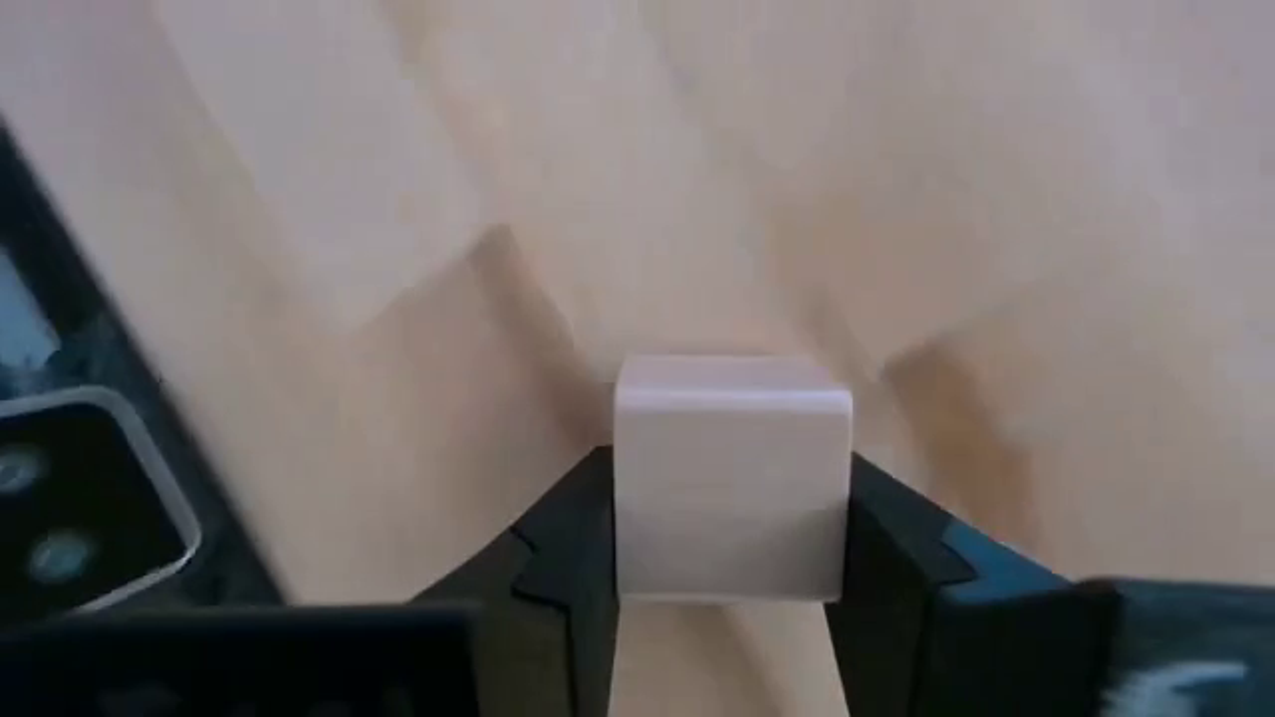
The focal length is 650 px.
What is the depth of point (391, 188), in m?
0.121
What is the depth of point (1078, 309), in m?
0.096
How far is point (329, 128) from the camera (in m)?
0.122
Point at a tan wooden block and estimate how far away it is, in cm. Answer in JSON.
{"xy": [732, 421], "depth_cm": 8.0}
